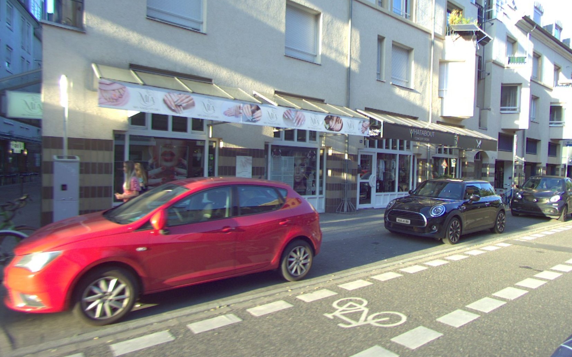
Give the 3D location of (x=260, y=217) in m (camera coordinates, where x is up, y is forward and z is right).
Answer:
(-0.50, 4.64, -0.34)

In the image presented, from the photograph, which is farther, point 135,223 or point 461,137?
point 461,137

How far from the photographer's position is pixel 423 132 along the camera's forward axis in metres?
12.5

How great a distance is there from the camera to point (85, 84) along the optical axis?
750 cm

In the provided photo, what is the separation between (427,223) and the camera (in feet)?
24.8

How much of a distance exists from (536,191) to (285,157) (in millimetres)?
9207

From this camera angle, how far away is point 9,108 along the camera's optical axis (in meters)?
8.20

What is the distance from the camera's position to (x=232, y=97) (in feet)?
31.5

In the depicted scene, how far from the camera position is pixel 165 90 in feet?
23.6

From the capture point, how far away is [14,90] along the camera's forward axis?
8212 mm

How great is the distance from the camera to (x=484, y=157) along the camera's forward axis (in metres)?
19.0

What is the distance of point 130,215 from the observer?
407 centimetres

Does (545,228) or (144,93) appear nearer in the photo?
(144,93)

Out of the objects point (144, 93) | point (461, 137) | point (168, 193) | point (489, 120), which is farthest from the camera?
point (489, 120)

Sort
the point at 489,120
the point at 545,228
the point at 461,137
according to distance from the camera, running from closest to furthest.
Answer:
the point at 545,228 → the point at 461,137 → the point at 489,120

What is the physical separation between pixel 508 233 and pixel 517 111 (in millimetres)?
13620

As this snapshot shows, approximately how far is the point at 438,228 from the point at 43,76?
8.72 meters

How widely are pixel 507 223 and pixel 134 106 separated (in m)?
11.0

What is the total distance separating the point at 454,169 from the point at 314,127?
38.7 ft

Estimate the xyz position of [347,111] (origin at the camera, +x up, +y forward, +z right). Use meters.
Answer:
(2.01, 10.59, 1.90)

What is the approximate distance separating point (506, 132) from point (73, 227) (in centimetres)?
2465

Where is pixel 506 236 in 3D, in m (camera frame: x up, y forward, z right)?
(-1.40, 8.48, 5.53)

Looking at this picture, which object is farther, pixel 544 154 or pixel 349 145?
pixel 544 154
